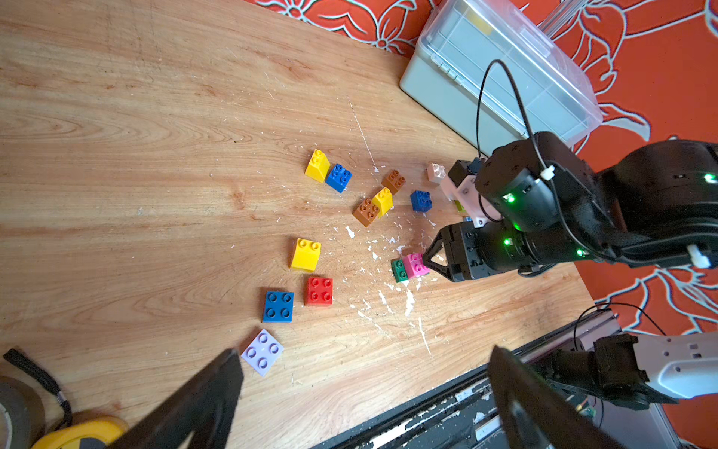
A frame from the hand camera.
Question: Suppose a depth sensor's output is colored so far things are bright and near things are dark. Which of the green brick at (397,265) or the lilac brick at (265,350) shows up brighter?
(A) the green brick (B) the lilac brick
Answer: (A) the green brick

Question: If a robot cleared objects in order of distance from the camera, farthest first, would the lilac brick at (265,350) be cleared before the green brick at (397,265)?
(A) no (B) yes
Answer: (A) no

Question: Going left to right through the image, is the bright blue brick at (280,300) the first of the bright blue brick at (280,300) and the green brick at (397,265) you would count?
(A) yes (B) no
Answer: (A) yes

